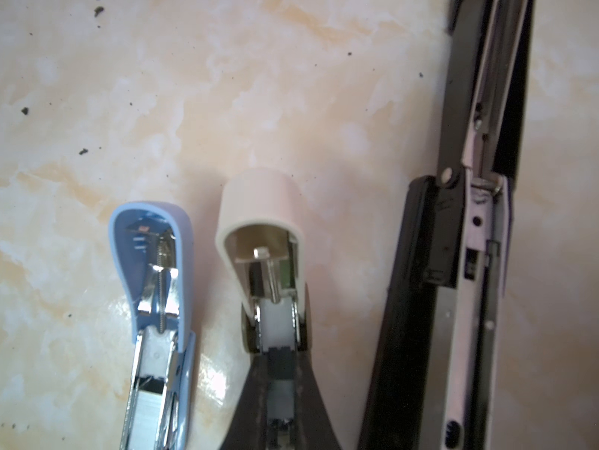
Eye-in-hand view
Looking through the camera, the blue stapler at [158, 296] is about 3.9 inches away.
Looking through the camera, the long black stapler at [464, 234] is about 3.9 inches away.
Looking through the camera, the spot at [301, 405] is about 2.7 inches away.
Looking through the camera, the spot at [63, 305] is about 4.5 inches away.
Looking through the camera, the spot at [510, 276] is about 5.0 inches away.
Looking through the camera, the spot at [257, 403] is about 2.7 inches away.
